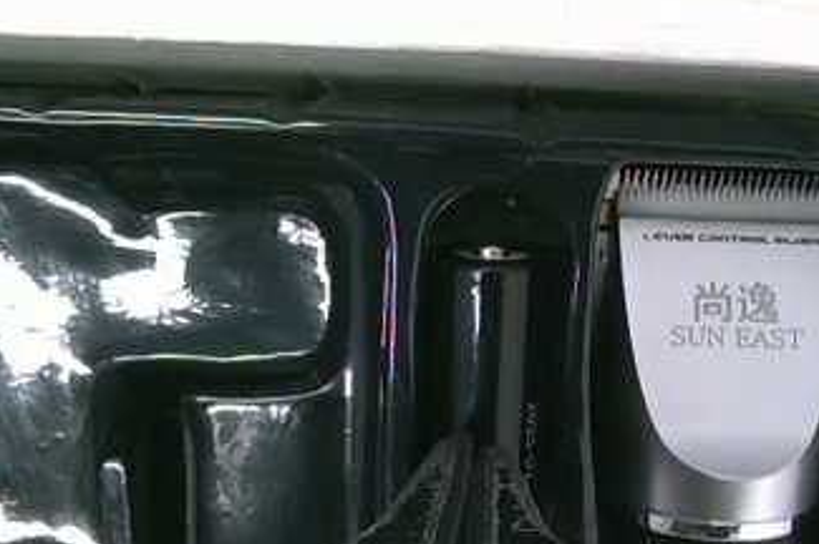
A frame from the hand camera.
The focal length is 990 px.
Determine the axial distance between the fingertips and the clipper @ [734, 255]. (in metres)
0.032
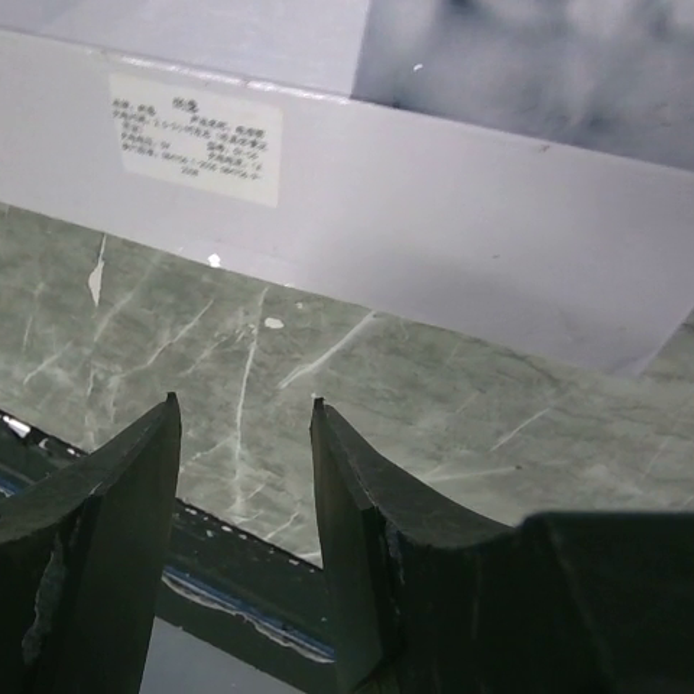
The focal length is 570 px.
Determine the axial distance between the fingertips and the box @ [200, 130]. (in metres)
0.057
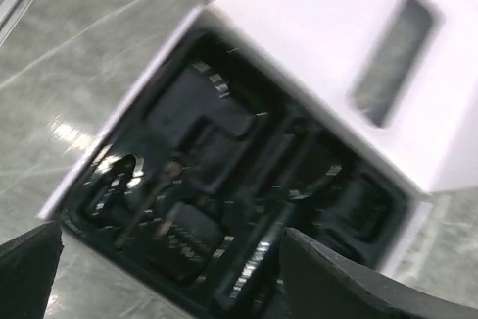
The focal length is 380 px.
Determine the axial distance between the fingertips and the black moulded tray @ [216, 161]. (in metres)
0.154
